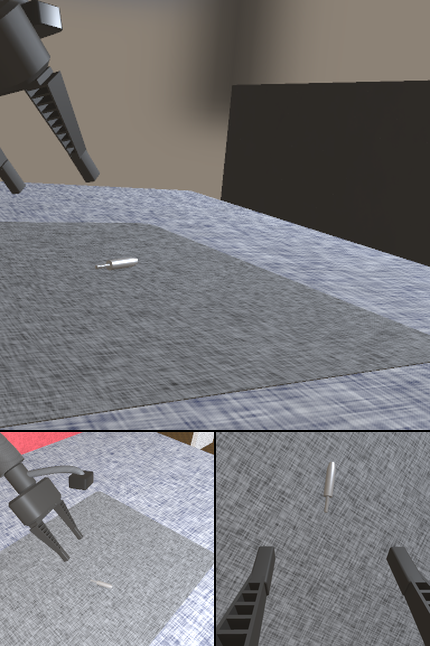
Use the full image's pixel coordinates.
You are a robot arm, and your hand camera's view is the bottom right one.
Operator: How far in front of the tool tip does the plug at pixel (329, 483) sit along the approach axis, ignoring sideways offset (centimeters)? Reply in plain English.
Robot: Ignoring sideways offset, the plug at pixel (329, 483) is ahead of the fingertips along the approach axis by 10.4 cm.
